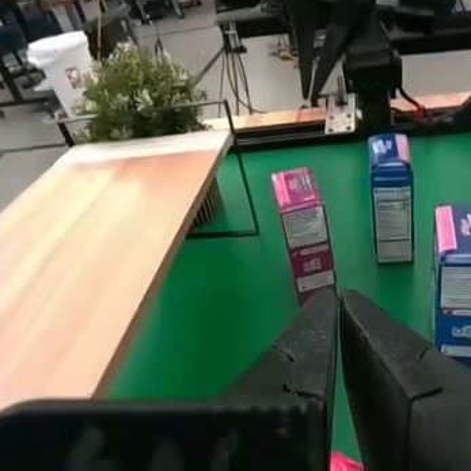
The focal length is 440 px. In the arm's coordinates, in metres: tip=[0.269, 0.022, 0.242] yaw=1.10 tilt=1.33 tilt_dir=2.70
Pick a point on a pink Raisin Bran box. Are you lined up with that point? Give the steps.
Pink Raisin Bran box: at (297, 198)
Spot straight below the gripper: below the image
Offset right in the image ≈ -0.028 m
Offset up in the image ≈ 0.264 m
Image right, in the arm's axes = (cos(yaw), sin(yaw)) = (cos(1.10), sin(1.10)) = (0.454, 0.891)
Image up, in the arm's axes = (-sin(yaw), cos(yaw)) = (-0.891, 0.454)
Move = offset right × image right + offset up × image up = -0.028 × (0.454, 0.891) + 0.264 × (-0.891, 0.454) = (-0.248, 0.095) m
New position = tip + move = (0.269, 0.022) + (-0.248, 0.095) = (0.021, 0.117) m
Distance to move = √((-0.248)² + 0.095²) = 0.266 m
Lined up (within 0.02 m)? 0.266 ≥ 0.02, so no
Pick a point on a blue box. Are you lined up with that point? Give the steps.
Blue box: at (391, 174)
Spot straight below the gripper: below the image
Offset right in the image ≈ 0.062 m
Offset up in the image ≈ 0.297 m
Image right, in the arm's axes = (cos(yaw), sin(yaw)) = (cos(1.10), sin(1.10)) = (0.454, 0.891)
Image up, in the arm's axes = (-sin(yaw), cos(yaw)) = (-0.891, 0.454)
Move = offset right × image right + offset up × image up = 0.062 × (0.454, 0.891) + 0.297 × (-0.891, 0.454) = (-0.236, 0.190) m
New position = tip + move = (0.269, 0.022) + (-0.236, 0.190) = (0.033, 0.212) m
Distance to move = √((-0.236)² + 0.190²) = 0.303 m
Lined up (within 0.02 m)? 0.303 ≥ 0.02, so no
